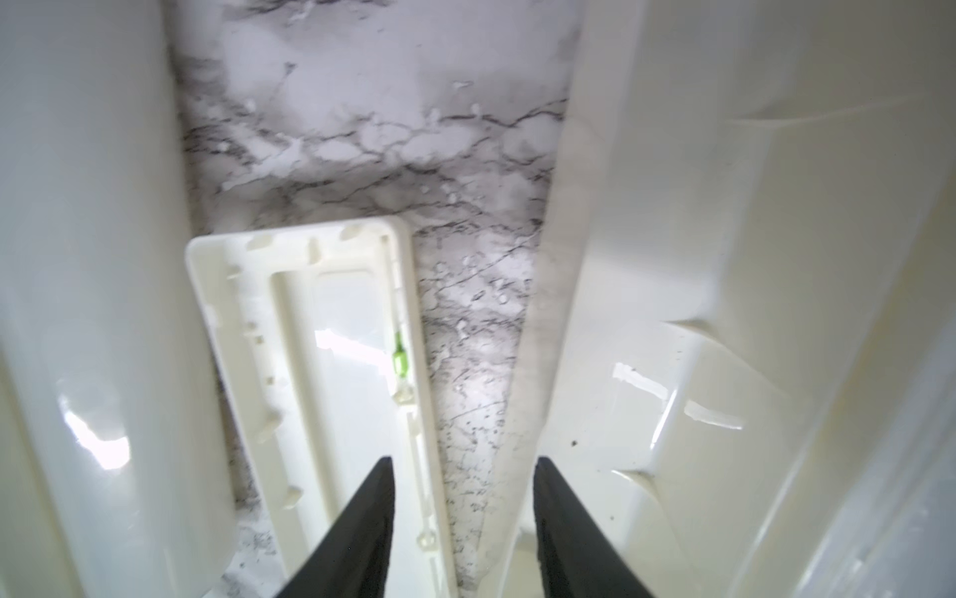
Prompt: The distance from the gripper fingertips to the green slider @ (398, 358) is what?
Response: about 9.3 centimetres

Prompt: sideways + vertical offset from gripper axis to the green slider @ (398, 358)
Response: 3.8 centimetres to the left; 2.1 centimetres down

